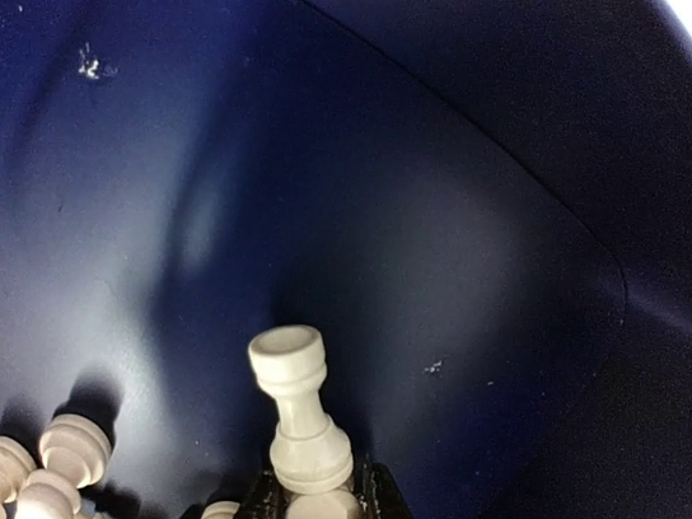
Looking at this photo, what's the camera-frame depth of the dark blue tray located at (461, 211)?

0.085 m

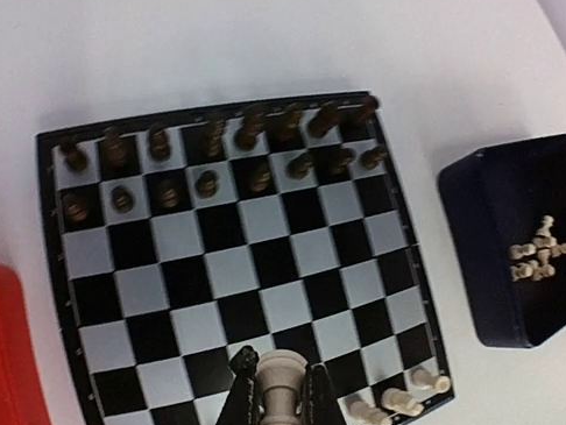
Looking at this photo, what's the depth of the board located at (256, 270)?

0.276 m

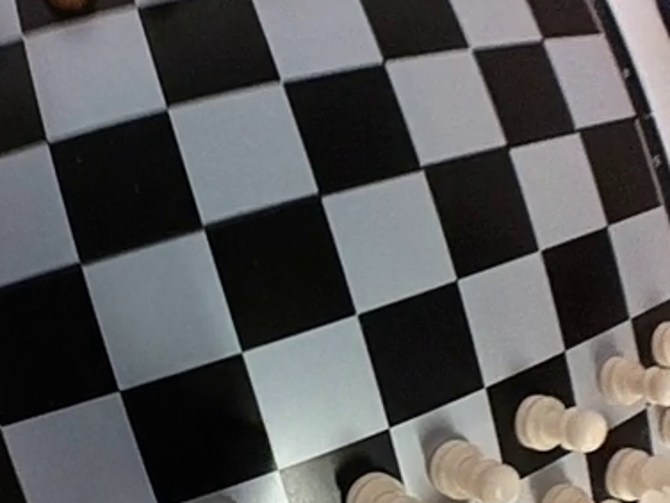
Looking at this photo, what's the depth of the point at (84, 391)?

0.134 m

